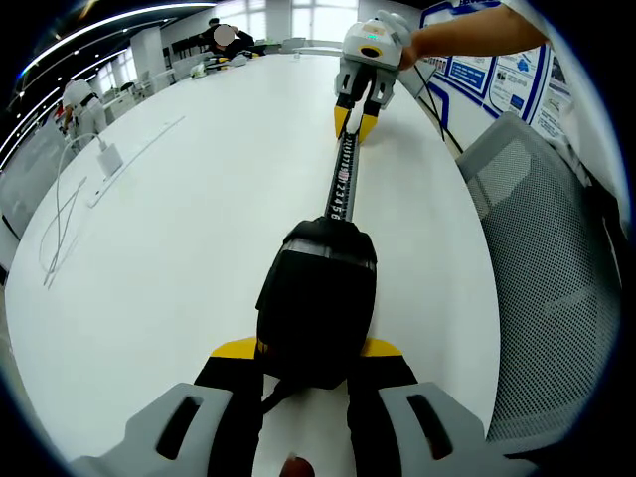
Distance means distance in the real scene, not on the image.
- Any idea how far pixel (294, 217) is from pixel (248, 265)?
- ~2.5 inches
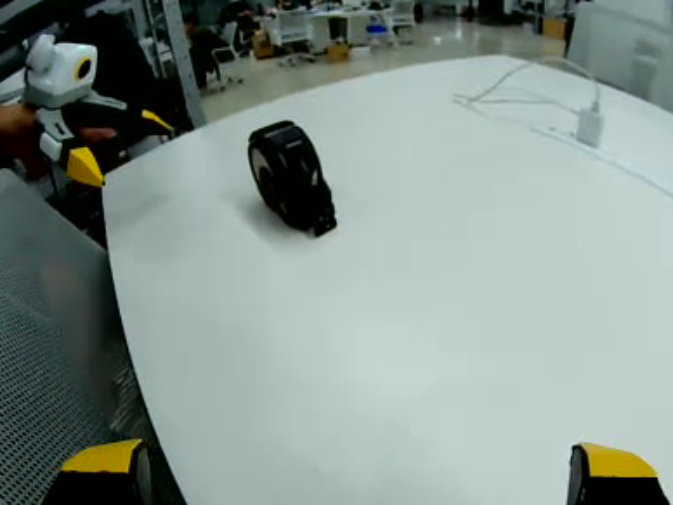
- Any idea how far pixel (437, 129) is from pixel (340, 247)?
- ~9.6 inches
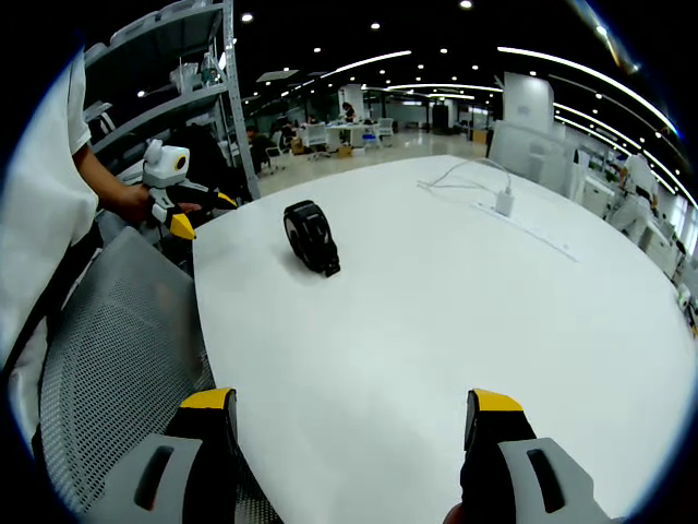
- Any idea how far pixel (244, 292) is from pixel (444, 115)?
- ~247.7 inches
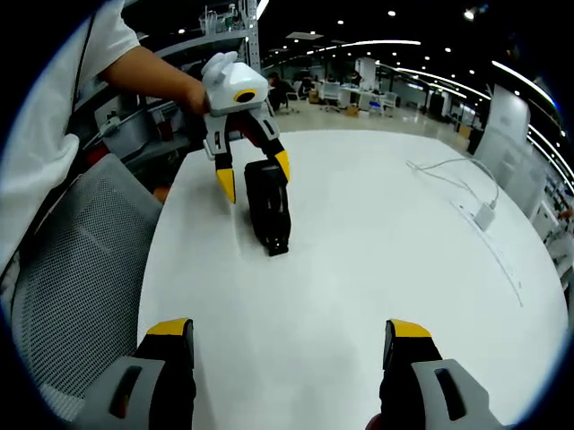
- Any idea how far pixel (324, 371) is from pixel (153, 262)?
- ~9.6 inches
